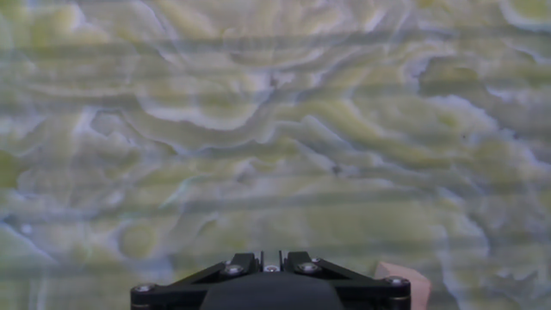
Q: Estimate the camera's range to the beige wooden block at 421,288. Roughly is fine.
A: 26 centimetres
